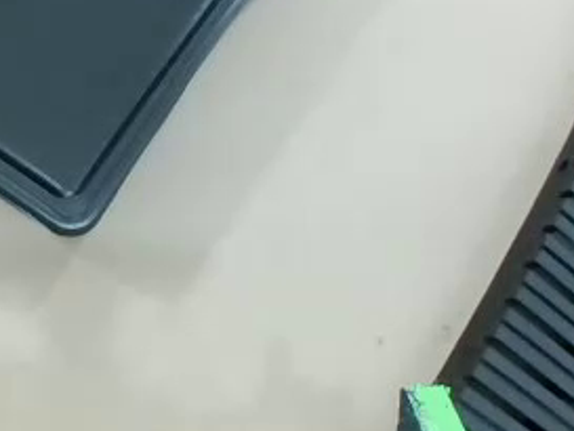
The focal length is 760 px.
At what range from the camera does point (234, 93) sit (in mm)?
264

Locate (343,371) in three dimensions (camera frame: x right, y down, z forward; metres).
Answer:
(0.020, 0.054, 0.262)

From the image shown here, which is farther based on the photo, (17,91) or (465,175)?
(465,175)

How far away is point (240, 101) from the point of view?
26.4 cm

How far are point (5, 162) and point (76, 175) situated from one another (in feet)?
0.08

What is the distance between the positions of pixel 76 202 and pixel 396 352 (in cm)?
12.5

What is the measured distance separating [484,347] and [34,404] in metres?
0.15

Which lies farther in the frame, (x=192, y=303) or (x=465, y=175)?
(x=465, y=175)

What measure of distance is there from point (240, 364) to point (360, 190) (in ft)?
0.25

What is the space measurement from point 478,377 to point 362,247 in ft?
0.20

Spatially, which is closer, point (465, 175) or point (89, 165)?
point (89, 165)

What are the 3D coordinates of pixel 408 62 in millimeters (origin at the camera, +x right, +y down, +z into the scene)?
(47, -58, 285)

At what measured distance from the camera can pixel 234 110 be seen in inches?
10.37

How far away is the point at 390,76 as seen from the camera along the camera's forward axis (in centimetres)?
28.2

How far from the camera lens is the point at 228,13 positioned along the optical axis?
0.24 m

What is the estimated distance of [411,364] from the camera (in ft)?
0.88

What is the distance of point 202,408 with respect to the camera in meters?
0.25

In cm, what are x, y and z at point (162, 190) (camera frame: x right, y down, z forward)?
(-4.1, -0.8, 25.3)

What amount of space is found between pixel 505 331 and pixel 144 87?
151mm

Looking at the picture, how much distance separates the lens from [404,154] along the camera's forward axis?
27.9cm

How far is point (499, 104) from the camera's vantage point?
0.29 m
